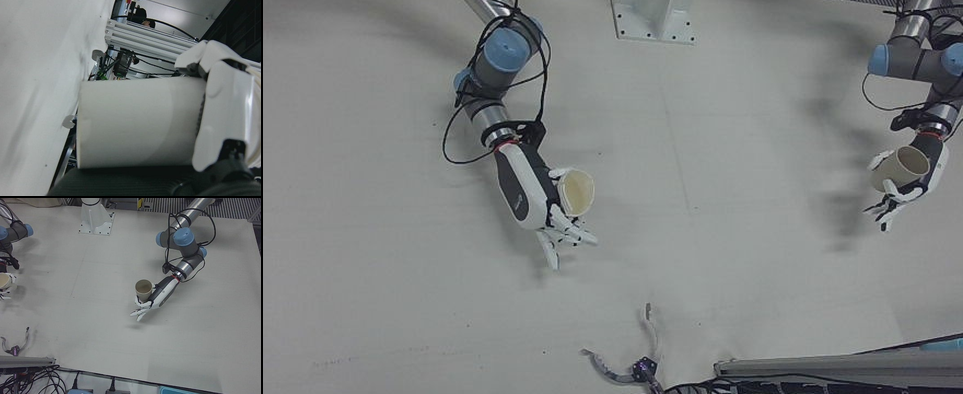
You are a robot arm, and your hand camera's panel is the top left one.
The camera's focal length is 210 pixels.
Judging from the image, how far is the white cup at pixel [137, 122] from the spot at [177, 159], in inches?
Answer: Around 1.1 in.
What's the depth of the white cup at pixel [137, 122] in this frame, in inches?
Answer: Around 4.0 in.
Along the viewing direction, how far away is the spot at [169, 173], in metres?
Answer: Around 0.098 m.
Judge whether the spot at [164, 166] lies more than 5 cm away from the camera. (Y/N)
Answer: Y.
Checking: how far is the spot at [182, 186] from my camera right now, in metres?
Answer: Around 0.079 m.
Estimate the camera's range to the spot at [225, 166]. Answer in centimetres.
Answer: Around 7.0 cm.
